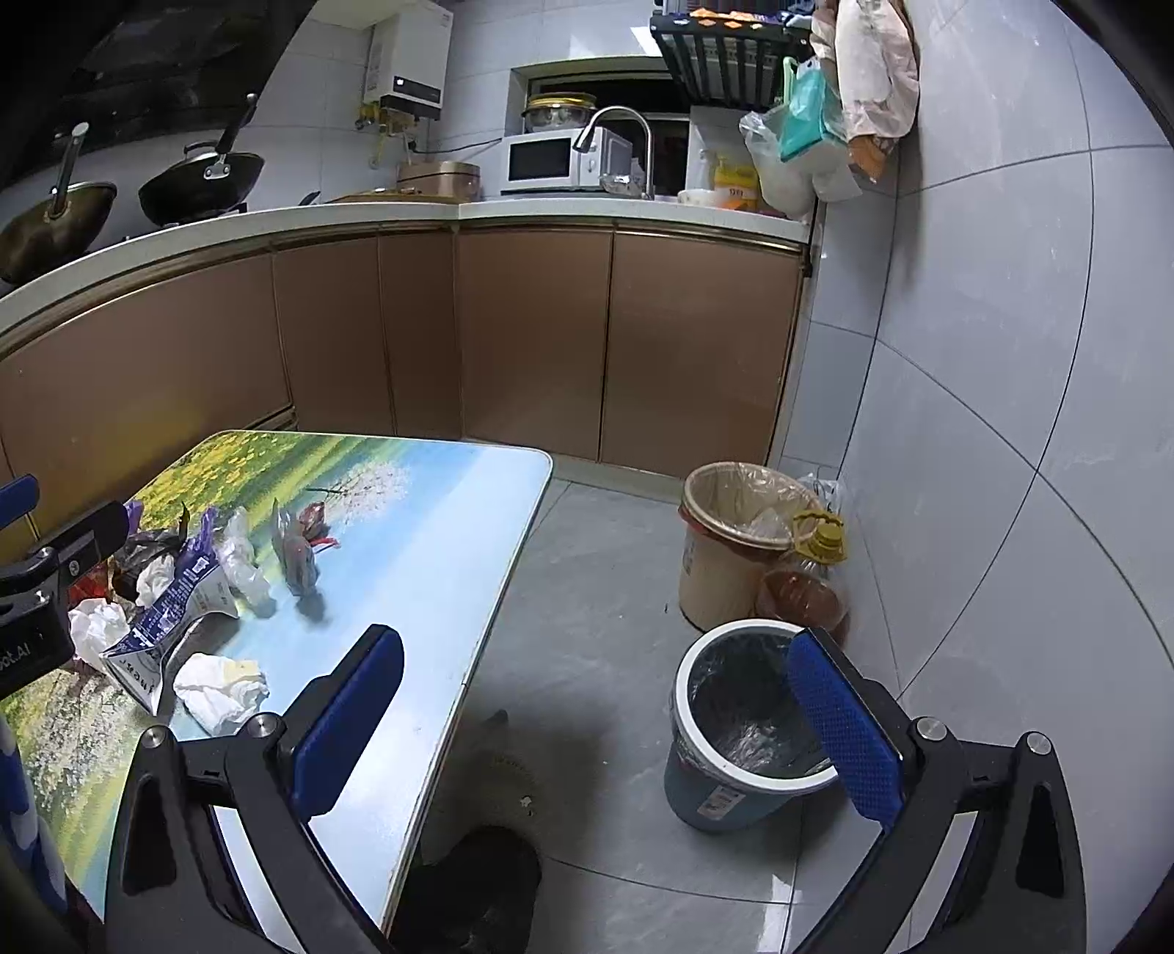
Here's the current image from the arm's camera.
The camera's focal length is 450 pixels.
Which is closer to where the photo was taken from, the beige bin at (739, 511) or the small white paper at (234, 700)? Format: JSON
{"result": "small white paper"}
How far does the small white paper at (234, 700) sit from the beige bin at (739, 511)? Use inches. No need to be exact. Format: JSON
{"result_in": 35}
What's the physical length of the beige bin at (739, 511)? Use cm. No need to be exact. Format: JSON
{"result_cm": 34}
